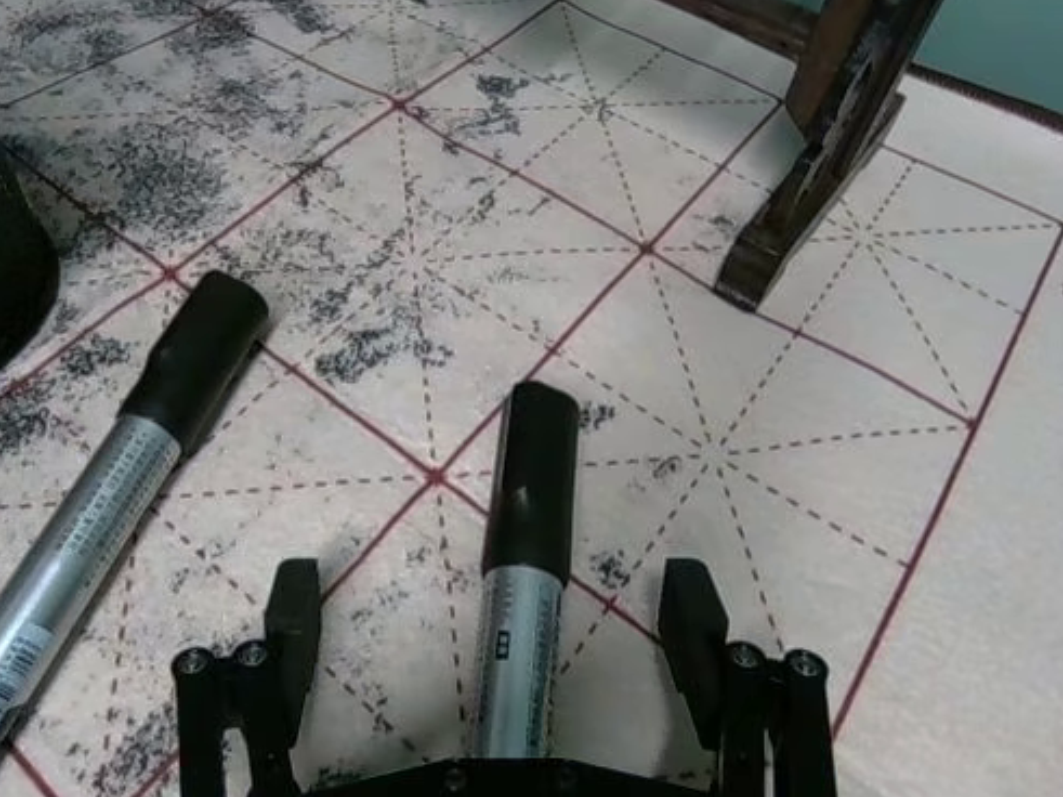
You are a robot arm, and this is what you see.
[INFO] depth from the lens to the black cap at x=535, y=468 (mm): 190
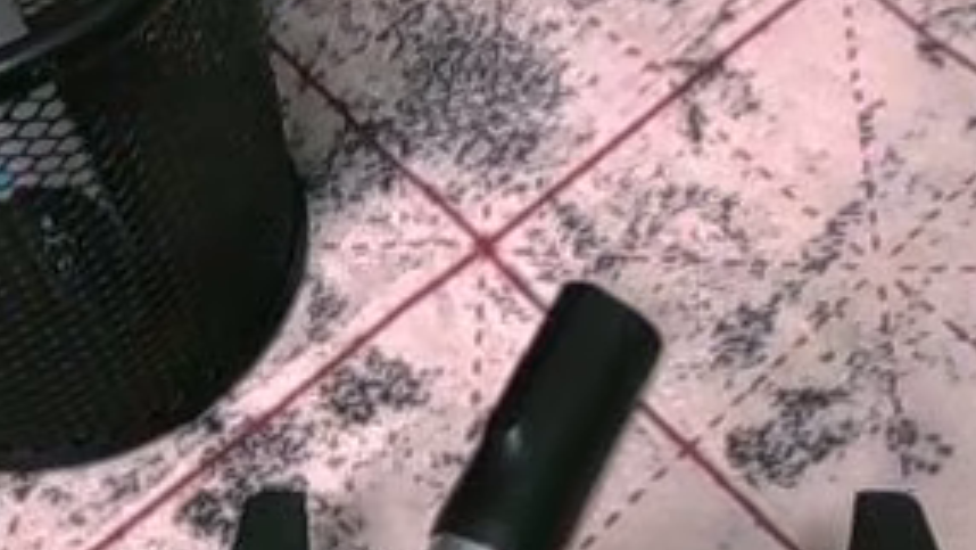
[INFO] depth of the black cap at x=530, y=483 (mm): 198
